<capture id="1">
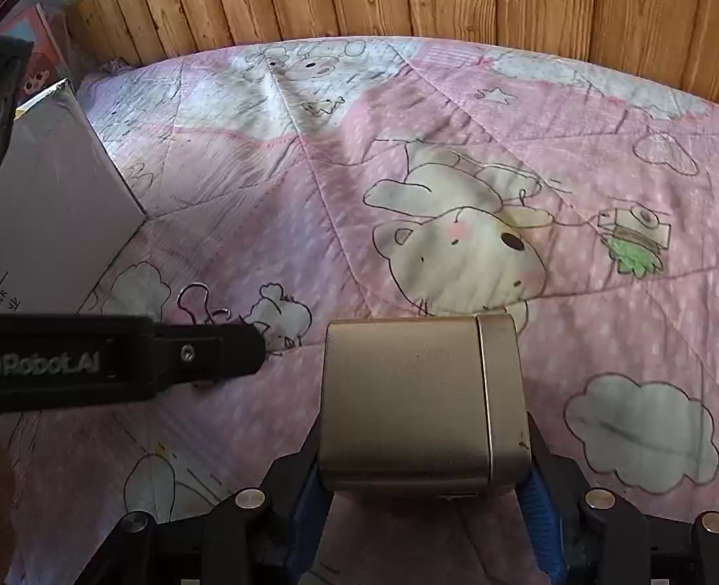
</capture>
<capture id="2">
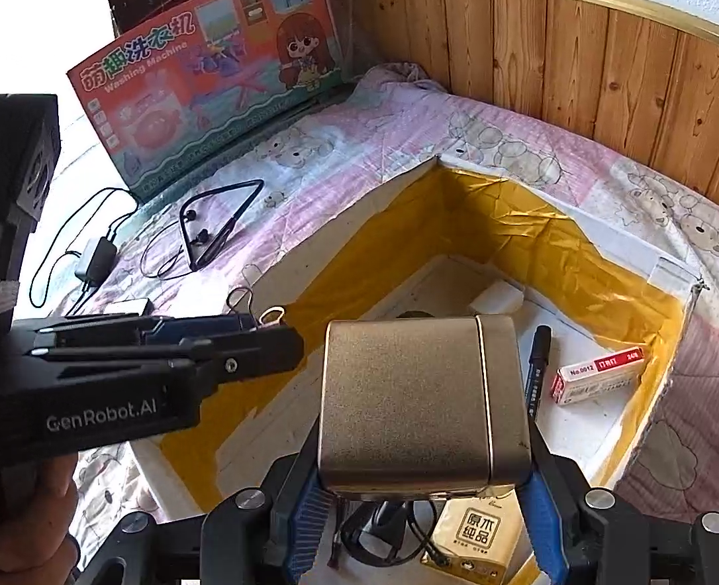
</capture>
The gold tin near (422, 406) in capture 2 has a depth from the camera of 9.4 centimeters.
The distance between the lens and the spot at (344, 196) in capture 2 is 49.0 centimeters.
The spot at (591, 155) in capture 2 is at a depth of 45.0 centimeters.
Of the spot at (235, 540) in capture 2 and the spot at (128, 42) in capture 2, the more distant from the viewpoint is the spot at (128, 42) in capture 2.
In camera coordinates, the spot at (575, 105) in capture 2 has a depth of 47.1 centimeters.
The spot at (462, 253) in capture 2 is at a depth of 36.7 centimeters.
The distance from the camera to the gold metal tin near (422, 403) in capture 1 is 9.4 centimeters.
